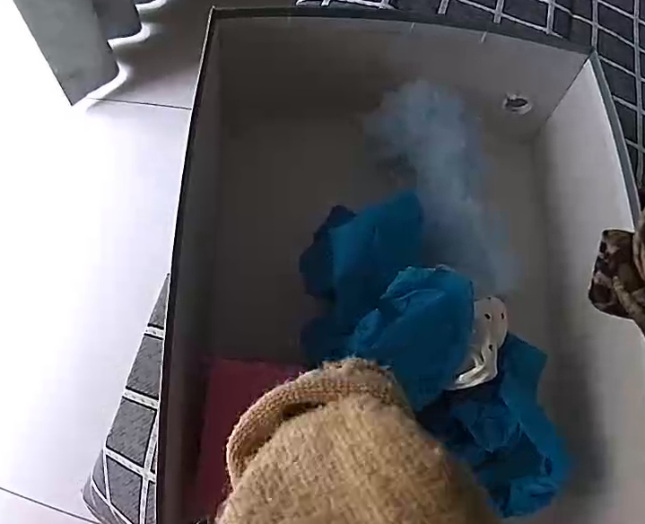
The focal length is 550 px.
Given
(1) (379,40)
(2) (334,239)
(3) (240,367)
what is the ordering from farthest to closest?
(1) (379,40) → (2) (334,239) → (3) (240,367)

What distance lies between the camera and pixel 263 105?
1.052ft

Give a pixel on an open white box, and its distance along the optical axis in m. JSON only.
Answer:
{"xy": [623, 215], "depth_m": 0.235}

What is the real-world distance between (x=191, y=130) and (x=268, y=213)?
0.10 m

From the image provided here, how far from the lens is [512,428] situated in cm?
22.7

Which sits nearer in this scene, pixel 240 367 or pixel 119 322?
pixel 240 367

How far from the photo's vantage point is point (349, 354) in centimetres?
22.3

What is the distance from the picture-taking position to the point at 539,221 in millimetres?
323

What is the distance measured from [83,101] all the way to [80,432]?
0.63 metres

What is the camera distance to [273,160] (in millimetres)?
324

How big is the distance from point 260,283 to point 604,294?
0.715 ft

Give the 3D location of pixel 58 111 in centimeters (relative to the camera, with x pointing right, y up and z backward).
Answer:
(-52.3, 31.5, -98.9)

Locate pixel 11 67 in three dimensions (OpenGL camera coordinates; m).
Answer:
(-0.682, 0.453, -1.032)

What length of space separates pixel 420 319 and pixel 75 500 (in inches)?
30.17

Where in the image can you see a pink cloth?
[239,406]

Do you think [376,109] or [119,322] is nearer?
[376,109]

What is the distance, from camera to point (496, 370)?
0.24 m

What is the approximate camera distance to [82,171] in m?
0.94

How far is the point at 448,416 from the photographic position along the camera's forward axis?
0.23 meters
